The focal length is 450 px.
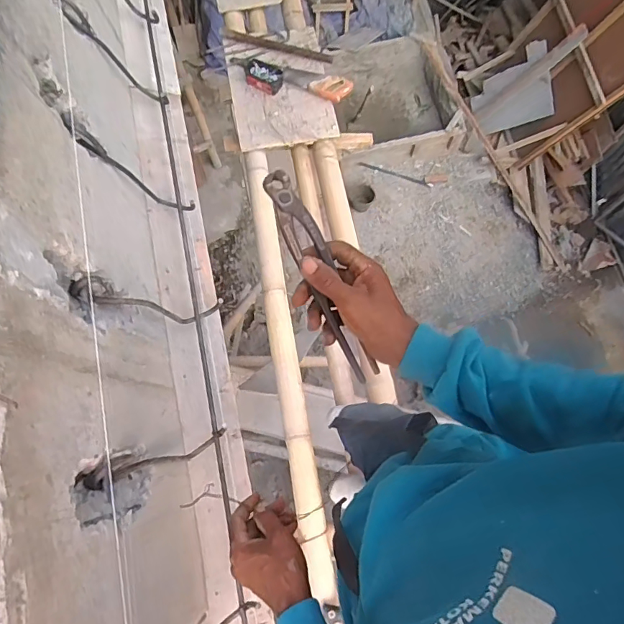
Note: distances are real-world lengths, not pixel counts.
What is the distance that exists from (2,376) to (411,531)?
0.346 m

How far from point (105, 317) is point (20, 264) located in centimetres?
15.1

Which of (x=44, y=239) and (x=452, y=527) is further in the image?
(x=44, y=239)

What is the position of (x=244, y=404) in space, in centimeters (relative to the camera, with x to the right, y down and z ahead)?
(-35.6, 49.0, 239.1)

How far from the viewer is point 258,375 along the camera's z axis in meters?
2.137

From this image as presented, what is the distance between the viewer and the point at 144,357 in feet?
2.023

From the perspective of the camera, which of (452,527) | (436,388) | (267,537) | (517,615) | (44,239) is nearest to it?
(517,615)

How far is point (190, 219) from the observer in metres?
0.811

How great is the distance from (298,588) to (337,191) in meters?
1.343

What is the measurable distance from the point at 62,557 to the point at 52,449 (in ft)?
0.276

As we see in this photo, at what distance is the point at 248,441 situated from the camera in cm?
234.4

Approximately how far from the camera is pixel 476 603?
0.255 m

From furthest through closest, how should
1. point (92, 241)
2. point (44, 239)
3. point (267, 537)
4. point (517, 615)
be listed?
point (92, 241)
point (267, 537)
point (44, 239)
point (517, 615)

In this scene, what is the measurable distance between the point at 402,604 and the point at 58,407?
0.325 m

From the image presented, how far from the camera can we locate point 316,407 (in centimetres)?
185.4

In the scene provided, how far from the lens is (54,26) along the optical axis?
0.566 m

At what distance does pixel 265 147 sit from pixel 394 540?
57.76 inches

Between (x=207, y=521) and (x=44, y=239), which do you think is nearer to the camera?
(x=44, y=239)

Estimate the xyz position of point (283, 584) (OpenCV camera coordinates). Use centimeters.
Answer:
(-2.9, 27.7, 45.7)

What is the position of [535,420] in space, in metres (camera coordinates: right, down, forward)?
(0.181, 0.087, 0.364)

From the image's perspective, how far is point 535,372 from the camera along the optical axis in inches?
14.89

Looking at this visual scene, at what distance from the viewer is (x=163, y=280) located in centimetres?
76.3
